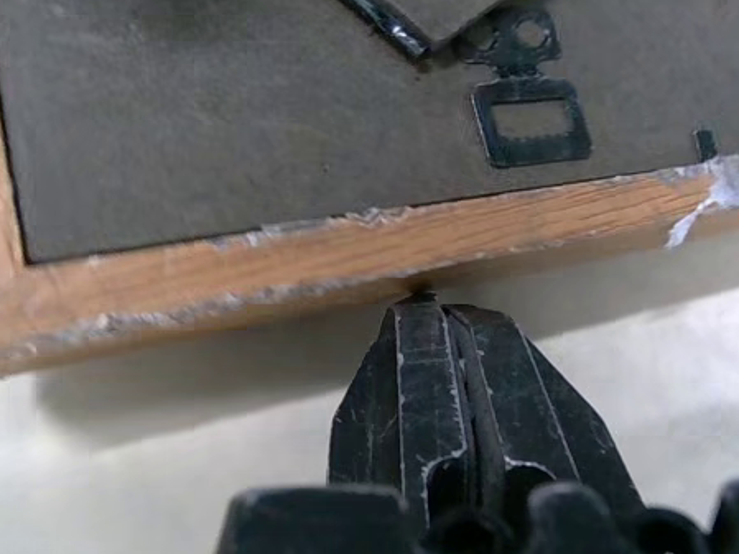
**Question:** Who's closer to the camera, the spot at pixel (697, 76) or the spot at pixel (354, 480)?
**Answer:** The closer one is the spot at pixel (354, 480).

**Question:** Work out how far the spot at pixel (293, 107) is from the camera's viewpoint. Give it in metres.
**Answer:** About 0.101 m.

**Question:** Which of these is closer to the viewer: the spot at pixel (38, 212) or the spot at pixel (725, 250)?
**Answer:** The spot at pixel (38, 212), it seems.

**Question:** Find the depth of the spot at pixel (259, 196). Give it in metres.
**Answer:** Approximately 0.095 m.

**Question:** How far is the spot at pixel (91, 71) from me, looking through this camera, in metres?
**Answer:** I'd estimate 0.094 m.

